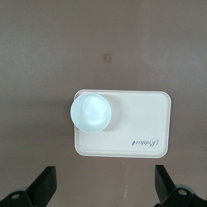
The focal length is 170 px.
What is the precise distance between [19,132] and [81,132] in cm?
21.3

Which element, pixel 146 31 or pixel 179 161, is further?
pixel 179 161

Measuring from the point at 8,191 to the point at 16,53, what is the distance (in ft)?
1.581

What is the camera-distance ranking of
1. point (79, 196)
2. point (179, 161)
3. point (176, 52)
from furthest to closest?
point (79, 196), point (179, 161), point (176, 52)

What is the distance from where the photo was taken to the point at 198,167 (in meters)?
0.536

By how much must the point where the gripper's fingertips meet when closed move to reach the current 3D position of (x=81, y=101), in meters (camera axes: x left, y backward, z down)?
(0.068, -0.348, -0.071)

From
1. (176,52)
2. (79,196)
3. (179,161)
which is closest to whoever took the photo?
(176,52)

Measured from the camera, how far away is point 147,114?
530 mm

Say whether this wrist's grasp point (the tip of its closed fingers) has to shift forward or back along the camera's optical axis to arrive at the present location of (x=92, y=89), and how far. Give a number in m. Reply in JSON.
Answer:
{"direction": "forward", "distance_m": 0.373}

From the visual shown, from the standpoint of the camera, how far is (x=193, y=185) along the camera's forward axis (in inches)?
21.49

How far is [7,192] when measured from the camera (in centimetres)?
61.9

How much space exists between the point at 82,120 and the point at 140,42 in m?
0.298

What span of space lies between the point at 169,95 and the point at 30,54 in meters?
0.457

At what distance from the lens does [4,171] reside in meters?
0.609

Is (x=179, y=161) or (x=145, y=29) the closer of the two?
(x=145, y=29)

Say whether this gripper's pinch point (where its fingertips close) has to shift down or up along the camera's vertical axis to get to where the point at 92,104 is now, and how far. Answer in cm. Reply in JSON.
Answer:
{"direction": "up", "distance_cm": 5.9}

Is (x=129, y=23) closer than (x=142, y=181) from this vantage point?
Yes

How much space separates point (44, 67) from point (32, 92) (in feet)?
0.288

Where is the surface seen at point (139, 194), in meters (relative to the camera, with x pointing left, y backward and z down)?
(-0.126, -0.570, 0.318)

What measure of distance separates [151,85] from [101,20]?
248mm

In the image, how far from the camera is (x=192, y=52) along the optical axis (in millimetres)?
491

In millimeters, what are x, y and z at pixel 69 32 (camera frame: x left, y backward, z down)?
(102, -523, -216)

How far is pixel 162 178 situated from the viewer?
0.120 m

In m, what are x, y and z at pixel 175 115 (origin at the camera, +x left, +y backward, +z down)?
(-0.233, -0.522, 0.038)

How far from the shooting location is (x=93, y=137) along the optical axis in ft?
1.833

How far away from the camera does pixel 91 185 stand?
22.97 inches

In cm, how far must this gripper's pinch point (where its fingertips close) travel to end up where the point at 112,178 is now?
45.3
